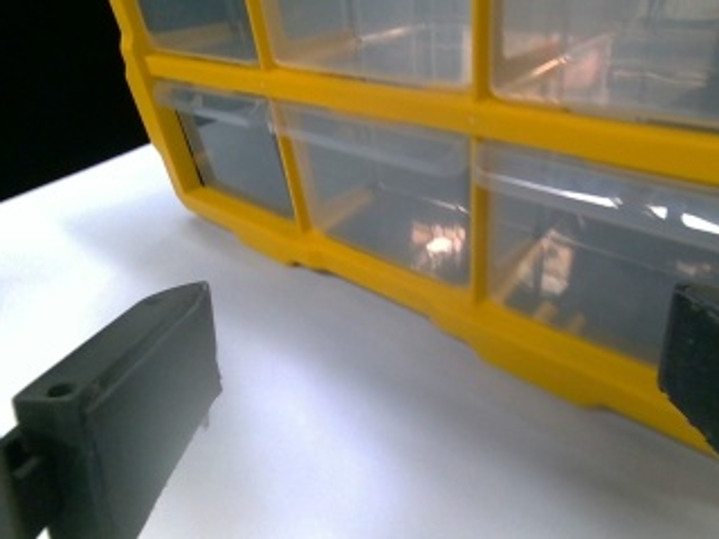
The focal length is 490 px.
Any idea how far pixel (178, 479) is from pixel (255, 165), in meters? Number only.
0.184

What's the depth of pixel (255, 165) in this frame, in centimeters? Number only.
31.0

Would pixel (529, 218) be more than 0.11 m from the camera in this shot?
Yes

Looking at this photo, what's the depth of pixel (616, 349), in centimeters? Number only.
19.1

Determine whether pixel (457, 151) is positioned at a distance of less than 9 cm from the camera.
No

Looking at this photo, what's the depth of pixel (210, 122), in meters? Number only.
0.324

